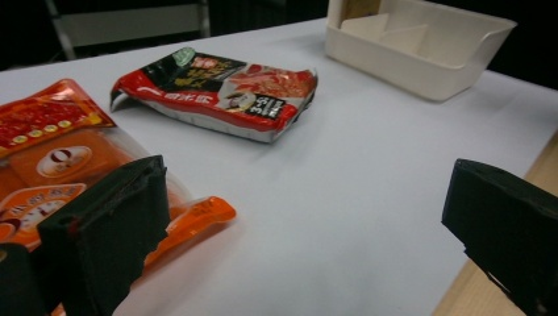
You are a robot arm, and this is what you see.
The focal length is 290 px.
Prompt: From this vantage point, how far off is the tray at column 421, row 66?
Response: approximately 36.1 cm

Prompt: What depth does the camera see the orange pack at column 59, row 165 at?
Response: approximately 20.8 cm

Prompt: How much distance separates the camera from the point at column 336, row 246?
Response: approximately 19.6 cm

